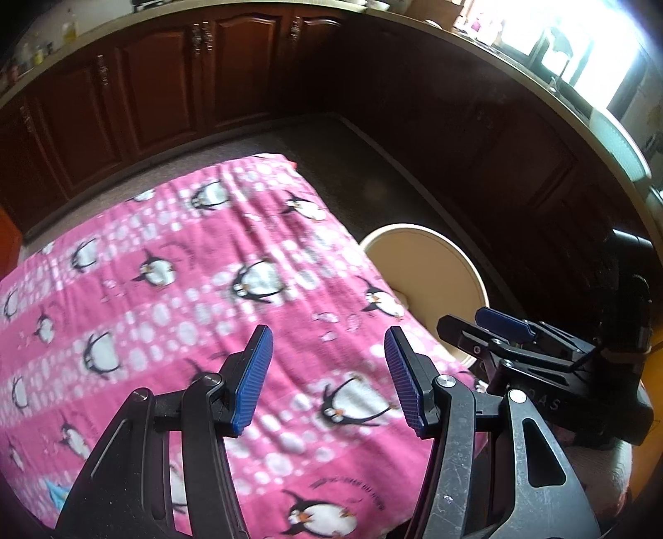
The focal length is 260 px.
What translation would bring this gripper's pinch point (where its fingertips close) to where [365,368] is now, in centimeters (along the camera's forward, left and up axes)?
(8.0, -3.3, -5.0)

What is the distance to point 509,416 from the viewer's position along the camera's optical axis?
2.14 inches

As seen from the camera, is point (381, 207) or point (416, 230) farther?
point (381, 207)

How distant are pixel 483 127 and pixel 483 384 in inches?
37.92

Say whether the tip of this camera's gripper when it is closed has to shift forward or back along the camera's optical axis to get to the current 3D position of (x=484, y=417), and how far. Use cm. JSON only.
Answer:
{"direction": "back", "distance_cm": 7.0}

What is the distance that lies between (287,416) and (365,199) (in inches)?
40.88

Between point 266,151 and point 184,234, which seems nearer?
point 184,234

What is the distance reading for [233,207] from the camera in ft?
0.93

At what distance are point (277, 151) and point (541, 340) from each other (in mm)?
1300

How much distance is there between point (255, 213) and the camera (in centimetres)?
28.4

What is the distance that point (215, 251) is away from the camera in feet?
0.83

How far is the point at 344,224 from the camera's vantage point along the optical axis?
101.5 cm

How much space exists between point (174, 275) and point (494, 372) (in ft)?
0.92

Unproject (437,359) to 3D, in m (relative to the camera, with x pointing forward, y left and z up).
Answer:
(0.218, -0.104, -0.084)

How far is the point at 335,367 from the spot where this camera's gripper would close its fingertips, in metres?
0.10

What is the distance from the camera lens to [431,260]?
1.569ft

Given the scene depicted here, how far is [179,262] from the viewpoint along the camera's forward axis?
9.40 inches

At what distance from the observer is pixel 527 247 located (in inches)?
31.15

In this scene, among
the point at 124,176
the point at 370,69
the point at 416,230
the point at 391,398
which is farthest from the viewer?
the point at 370,69

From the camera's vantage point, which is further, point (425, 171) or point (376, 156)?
point (376, 156)

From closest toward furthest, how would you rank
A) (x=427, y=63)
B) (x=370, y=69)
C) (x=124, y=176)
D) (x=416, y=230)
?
1. (x=416, y=230)
2. (x=427, y=63)
3. (x=124, y=176)
4. (x=370, y=69)

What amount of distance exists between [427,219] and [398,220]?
157 mm

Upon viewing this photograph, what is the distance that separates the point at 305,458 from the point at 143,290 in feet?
0.73

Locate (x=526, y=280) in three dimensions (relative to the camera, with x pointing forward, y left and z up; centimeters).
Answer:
(84.3, -83.9, -3.9)

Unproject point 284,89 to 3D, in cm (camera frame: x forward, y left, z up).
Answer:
(105.7, 22.5, 93.6)

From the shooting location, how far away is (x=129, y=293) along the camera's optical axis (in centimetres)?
20.9

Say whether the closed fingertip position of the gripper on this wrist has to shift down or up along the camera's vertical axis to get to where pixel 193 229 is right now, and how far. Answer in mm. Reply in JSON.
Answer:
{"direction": "up", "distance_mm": 82}
